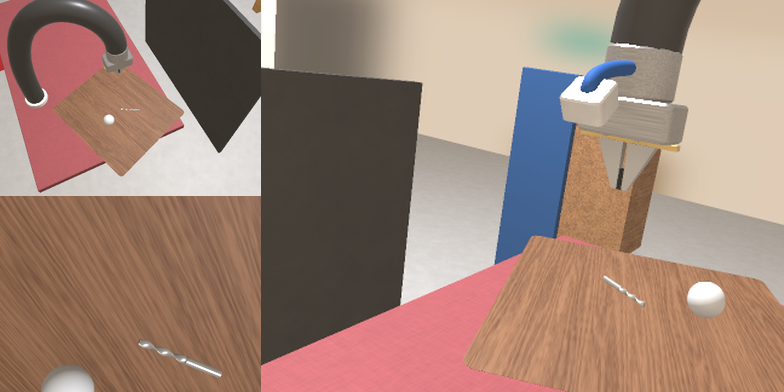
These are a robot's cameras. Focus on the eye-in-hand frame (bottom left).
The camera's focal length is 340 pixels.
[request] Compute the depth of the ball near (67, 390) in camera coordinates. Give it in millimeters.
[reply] 273 millimeters.
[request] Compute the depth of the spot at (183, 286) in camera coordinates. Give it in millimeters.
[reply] 255 millimeters.
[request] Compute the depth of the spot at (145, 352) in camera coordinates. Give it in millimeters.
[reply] 291 millimeters.
